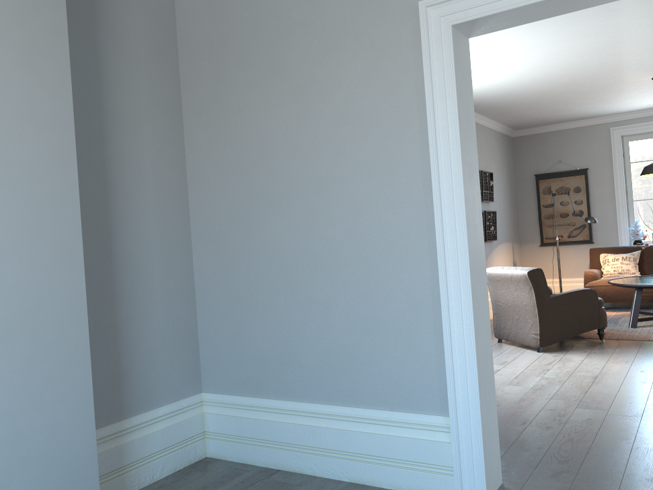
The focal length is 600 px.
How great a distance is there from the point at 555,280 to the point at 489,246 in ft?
5.92

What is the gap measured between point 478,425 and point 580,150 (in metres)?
7.52

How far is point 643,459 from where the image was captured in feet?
9.57

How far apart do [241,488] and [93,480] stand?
720 mm

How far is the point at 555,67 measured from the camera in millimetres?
5886

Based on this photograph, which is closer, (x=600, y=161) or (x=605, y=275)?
(x=605, y=275)

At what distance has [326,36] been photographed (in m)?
2.93

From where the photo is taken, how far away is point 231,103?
328 centimetres

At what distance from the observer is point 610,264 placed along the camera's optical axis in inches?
319

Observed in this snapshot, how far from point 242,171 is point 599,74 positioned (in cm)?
473

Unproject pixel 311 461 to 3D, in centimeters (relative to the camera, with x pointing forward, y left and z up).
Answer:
(303, 7, -109)

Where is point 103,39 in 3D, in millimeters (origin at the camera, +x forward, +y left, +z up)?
(3046, 1139, 1052)

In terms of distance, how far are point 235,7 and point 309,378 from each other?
203 centimetres

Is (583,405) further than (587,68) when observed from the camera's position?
No

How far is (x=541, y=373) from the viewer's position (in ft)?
15.7

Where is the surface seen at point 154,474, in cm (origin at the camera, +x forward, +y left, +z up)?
(311, 89, -119)

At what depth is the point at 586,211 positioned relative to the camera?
8977 mm

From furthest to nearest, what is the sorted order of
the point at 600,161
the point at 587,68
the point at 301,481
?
the point at 600,161 > the point at 587,68 > the point at 301,481

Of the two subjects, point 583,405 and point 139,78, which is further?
point 583,405

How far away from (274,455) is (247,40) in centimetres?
221

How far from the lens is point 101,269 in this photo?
2.95 meters

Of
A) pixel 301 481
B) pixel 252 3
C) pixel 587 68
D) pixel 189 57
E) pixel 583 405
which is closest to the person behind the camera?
pixel 301 481

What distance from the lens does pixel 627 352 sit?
532 centimetres
